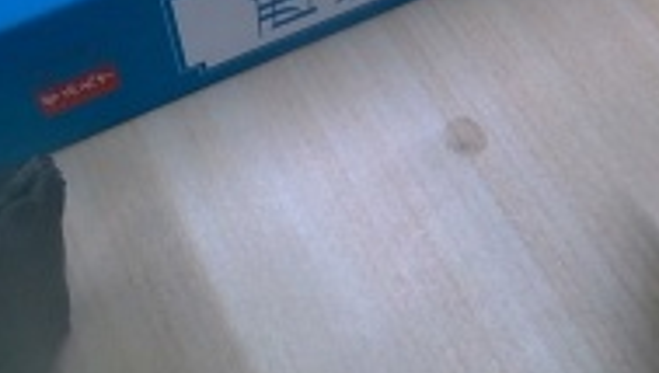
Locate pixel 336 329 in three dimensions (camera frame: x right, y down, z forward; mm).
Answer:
(1, 19, 101)

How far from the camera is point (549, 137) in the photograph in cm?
11.4

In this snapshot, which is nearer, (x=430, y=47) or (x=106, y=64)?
(x=106, y=64)

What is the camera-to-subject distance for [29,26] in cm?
8.7

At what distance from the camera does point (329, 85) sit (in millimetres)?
118

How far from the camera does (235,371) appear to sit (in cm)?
9.8

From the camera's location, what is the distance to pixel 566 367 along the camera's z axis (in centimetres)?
9.9

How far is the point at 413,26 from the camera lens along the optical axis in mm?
123

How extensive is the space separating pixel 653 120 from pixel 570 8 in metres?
0.024

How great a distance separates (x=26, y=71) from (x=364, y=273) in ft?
0.169

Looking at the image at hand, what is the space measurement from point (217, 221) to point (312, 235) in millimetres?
14

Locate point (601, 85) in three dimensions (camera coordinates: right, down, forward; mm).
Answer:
(42, -16, 119)

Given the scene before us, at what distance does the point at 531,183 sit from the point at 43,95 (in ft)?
0.227

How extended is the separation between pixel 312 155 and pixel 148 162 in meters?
0.024

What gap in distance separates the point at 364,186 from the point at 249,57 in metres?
0.027

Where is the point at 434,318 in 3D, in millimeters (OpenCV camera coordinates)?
(14, 17, 102)

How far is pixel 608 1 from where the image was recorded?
0.126 m

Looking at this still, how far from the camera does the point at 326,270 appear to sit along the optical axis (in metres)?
0.105

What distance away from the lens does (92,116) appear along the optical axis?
4.28 inches

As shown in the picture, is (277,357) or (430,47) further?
(430,47)
